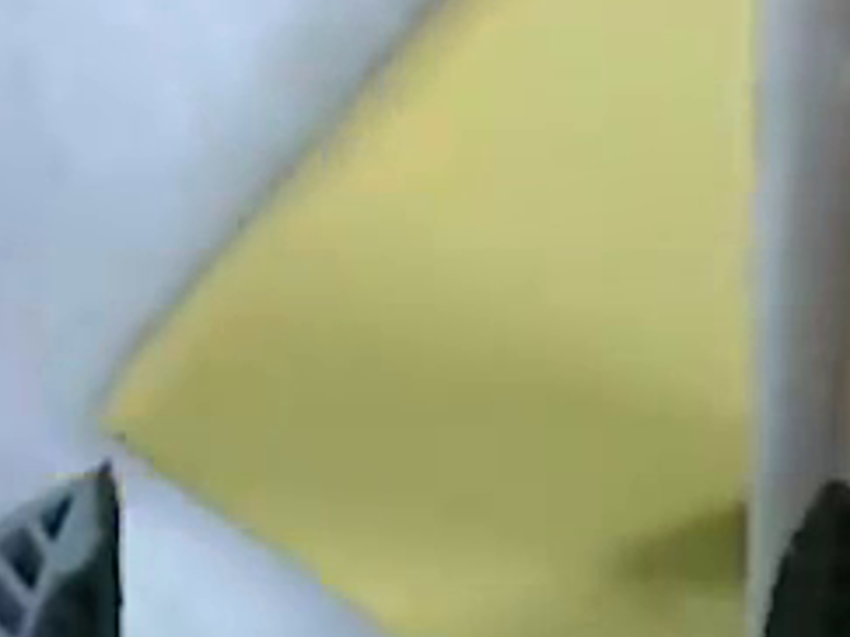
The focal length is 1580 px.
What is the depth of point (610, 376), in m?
0.129
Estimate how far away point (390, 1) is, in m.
0.120
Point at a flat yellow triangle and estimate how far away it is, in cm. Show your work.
Pixel: (529, 351)
Endpoints: (202, 270), (755, 276)
Size in the image = sqrt((755 - 202)^2 + (276 - 270)^2) = 553 px
True size ≈ 4.4 cm
Distance = focal length * true size / size in the image = 1580 * 4.4 / 553 = 12.6 cm
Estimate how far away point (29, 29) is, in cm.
12.1
